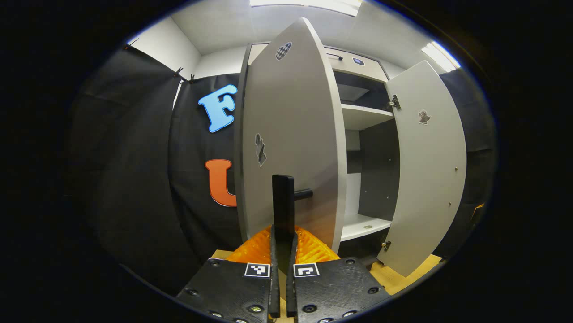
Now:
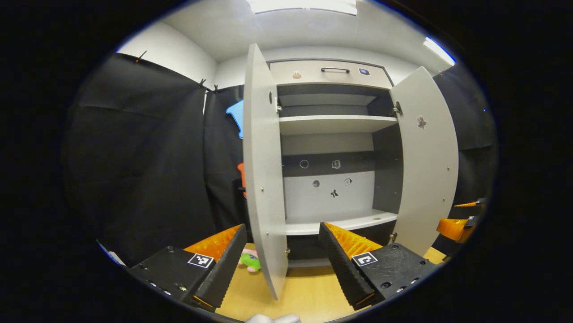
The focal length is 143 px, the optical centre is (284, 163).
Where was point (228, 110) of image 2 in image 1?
[200, 101]
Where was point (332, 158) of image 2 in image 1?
hidden
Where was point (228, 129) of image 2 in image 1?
[198, 121]
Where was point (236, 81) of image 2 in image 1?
[216, 72]
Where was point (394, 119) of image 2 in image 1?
[390, 113]
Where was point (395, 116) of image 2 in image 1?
[392, 111]
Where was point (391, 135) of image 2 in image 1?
[382, 133]
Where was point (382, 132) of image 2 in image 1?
[372, 130]
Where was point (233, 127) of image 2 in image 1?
[203, 119]
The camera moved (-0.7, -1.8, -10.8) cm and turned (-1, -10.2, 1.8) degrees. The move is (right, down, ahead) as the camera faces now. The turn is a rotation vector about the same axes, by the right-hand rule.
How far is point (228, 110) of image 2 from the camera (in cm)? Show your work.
Same point in image 1: (200, 101)
Lens distortion: too large to triangulate
Estimated depth ≈ 88.0 cm
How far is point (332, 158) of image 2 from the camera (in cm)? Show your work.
Same point in image 1: hidden, so can't triangulate
Estimated depth ≈ 67.6 cm
